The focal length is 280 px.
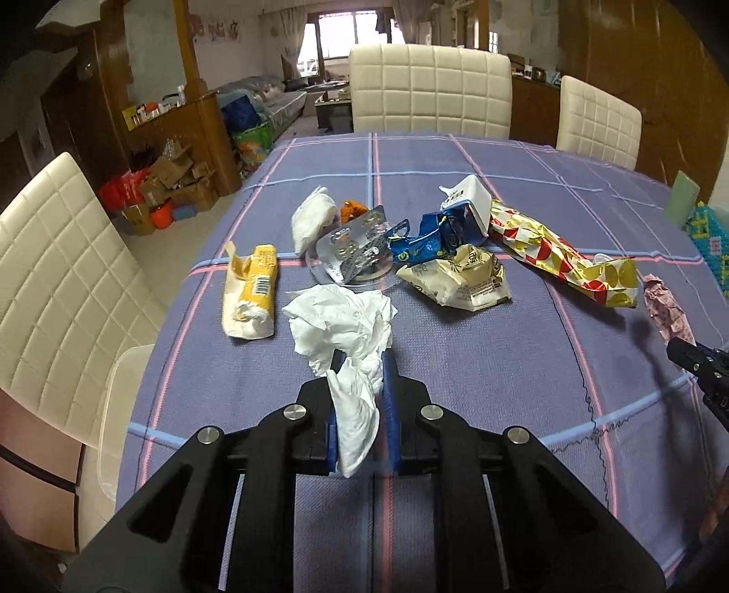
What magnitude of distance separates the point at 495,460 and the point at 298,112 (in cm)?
451.8

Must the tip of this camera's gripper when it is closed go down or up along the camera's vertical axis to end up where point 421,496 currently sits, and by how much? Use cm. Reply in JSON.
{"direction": "down", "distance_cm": 7.2}

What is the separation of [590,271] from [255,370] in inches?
10.62

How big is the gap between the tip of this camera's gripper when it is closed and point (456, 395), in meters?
0.066

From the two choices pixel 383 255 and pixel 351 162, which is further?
pixel 351 162

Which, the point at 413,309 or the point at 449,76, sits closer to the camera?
the point at 413,309

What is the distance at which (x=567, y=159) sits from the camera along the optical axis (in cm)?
42.4

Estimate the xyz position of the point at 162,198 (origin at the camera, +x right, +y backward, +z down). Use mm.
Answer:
(-1583, -1712, -745)

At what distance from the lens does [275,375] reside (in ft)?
0.560

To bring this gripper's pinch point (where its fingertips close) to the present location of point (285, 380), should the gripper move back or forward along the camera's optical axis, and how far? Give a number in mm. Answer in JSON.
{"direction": "forward", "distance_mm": 38}

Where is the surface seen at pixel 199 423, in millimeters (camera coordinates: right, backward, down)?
(-107, -147, 85)

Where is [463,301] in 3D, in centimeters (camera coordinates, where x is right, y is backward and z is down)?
(6.7, -18.2, 0.6)

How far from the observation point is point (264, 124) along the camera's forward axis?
2.129 metres

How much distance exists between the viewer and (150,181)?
5.099ft

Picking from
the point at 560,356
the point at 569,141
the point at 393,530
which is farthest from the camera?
the point at 569,141

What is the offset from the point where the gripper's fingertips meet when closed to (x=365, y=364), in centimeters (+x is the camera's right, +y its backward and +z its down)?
(0.1, 1.7, -0.6)

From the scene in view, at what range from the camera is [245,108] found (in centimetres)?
202.1

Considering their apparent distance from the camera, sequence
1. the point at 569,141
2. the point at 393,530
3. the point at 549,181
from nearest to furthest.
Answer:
1. the point at 393,530
2. the point at 549,181
3. the point at 569,141

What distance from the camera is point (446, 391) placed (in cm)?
15.8

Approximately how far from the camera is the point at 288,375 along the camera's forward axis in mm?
171

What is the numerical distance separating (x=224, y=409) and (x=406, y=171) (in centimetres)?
34.4

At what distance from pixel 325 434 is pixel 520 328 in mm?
167

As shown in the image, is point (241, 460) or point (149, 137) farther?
point (149, 137)

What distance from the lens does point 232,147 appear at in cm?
210.1

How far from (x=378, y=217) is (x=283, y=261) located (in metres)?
0.093

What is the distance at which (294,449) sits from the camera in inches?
2.58

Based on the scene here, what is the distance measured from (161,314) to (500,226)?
0.679m
